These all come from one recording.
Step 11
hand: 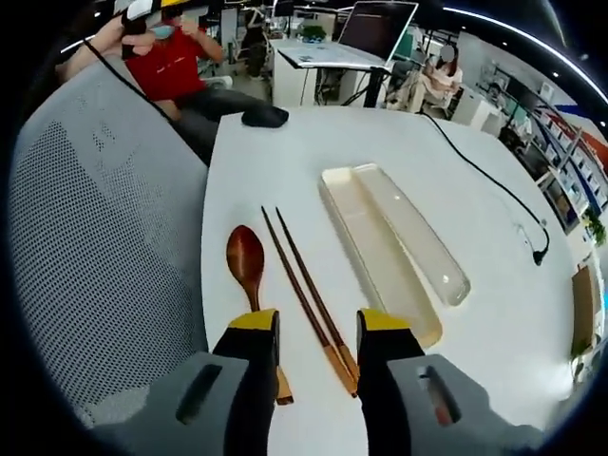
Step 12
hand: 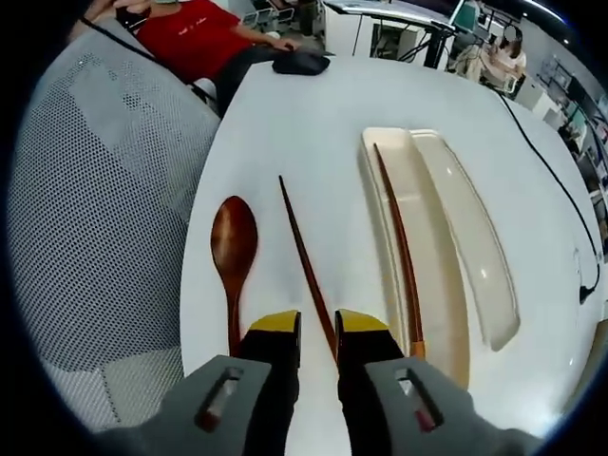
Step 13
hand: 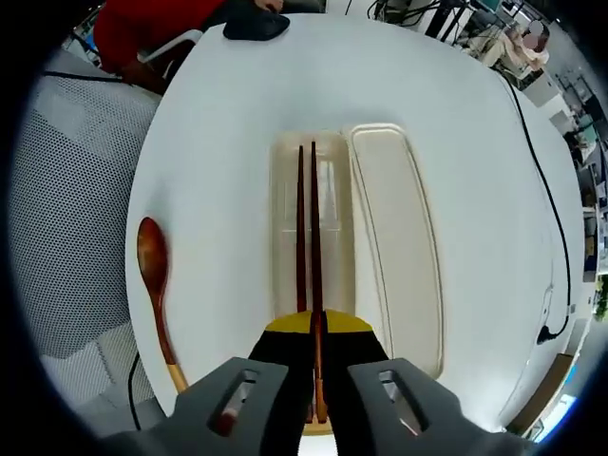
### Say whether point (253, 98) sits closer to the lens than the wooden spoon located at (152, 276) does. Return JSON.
{"answer": false}

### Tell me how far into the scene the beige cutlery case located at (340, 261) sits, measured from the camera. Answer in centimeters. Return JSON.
{"answer_cm": 13.1}

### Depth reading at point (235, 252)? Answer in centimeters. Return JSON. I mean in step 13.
{"answer_cm": 13.5}

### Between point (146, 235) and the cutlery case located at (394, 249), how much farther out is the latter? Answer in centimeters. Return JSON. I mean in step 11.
{"answer_cm": 6.3}

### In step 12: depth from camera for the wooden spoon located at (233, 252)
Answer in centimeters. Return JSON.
{"answer_cm": 13.6}

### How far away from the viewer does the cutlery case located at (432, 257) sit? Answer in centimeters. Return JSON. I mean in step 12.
{"answer_cm": 13.3}

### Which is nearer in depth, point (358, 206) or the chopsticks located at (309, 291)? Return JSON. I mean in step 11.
{"answer": "chopsticks located at (309, 291)"}

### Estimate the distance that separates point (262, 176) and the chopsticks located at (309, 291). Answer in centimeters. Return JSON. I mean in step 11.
{"answer_cm": 17.3}

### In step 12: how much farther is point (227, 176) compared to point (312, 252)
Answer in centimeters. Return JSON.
{"answer_cm": 3.5}

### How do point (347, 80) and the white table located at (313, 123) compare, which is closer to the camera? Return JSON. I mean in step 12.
{"answer": "white table located at (313, 123)"}

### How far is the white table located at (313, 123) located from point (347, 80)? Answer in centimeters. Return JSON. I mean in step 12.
{"answer_cm": 12.7}

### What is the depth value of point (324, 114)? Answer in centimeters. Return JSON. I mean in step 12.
{"answer_cm": 20.9}

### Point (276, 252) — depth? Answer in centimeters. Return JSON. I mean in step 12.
{"answer_cm": 14.6}

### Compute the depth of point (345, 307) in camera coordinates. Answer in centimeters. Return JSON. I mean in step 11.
{"answer_cm": 18.2}

